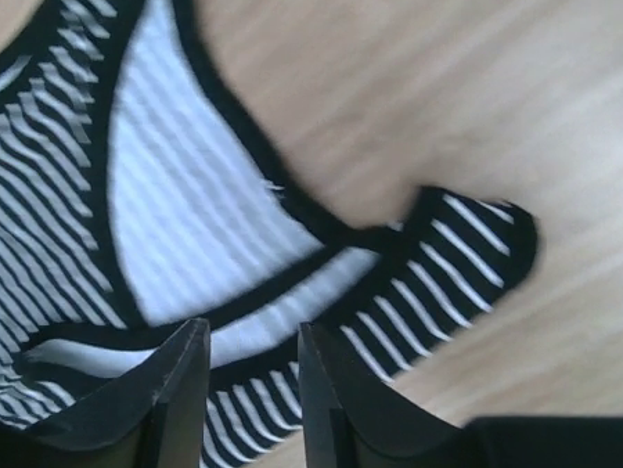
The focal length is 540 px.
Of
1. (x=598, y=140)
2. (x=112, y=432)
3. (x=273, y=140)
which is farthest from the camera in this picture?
(x=273, y=140)

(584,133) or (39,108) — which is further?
(39,108)

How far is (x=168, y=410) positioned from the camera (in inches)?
3.17

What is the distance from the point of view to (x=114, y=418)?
73 millimetres

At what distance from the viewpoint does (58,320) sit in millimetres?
270

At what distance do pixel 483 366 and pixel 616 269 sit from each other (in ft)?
0.195

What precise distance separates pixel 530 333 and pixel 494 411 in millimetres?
37

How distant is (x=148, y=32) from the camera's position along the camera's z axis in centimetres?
22.8

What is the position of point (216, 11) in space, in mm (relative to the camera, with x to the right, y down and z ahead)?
(-39, -89, 220)

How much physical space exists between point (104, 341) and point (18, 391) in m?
0.071

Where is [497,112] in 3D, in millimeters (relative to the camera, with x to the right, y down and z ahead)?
(66, -43, 203)

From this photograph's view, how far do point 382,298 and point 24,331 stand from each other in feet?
0.636

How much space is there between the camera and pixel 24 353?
0.279 m

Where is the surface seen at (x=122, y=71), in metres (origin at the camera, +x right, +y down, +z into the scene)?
(-0.083, -0.071, 0.235)

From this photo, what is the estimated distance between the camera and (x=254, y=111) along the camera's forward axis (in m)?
0.224

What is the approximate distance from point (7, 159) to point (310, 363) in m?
0.218

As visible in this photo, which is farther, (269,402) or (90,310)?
(90,310)

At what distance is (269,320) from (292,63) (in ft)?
0.353

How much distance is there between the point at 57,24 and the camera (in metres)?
0.237

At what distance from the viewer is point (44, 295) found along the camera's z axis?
0.269 metres

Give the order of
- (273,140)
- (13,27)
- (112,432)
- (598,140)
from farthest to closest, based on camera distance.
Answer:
(13,27), (273,140), (598,140), (112,432)

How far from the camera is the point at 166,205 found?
241 mm

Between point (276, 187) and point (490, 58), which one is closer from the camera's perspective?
point (490, 58)
